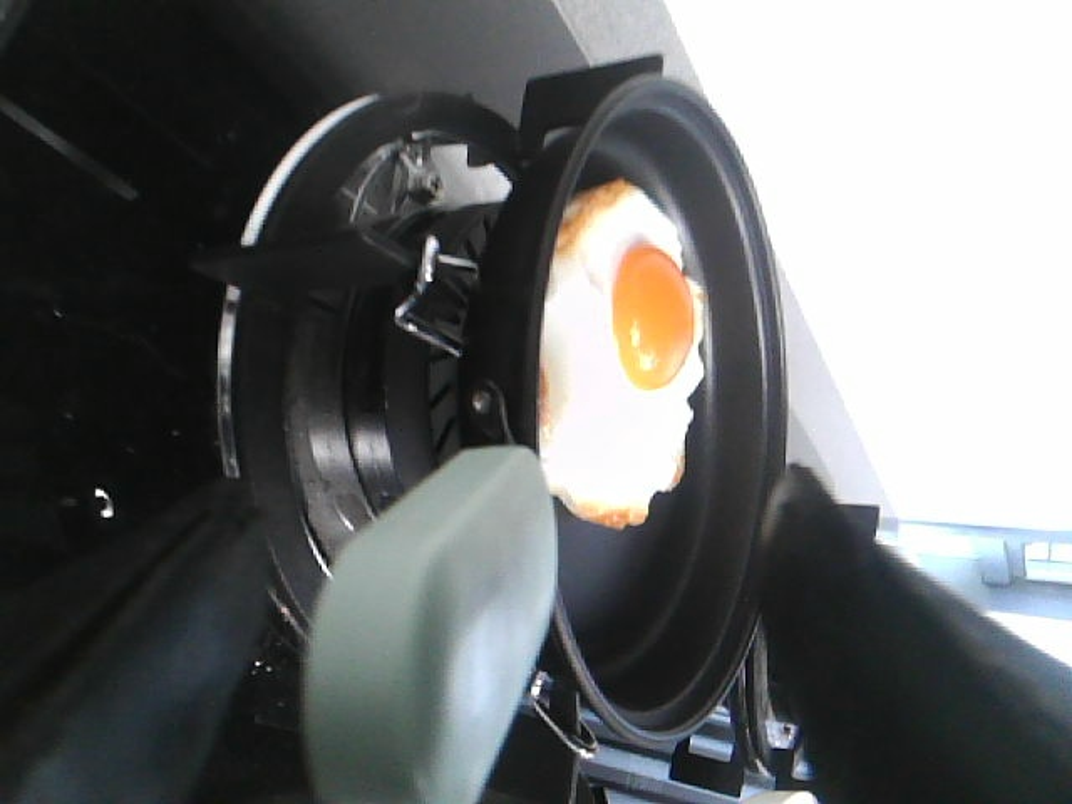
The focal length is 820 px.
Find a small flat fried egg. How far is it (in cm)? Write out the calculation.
Position in the image: (623, 350)
Opposite edges: (617, 528), (627, 181)
Size in pixels = sqrt((627 - 617)^2 + (528 - 181)^2) = 347 px
Real size ≈ 9.7 cm
Distance = focal length * real size / size in pixels = 820 * 9.7 / 347 = 22.9 cm
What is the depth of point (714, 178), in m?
0.259
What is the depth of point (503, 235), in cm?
17.6
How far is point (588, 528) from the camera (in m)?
0.230
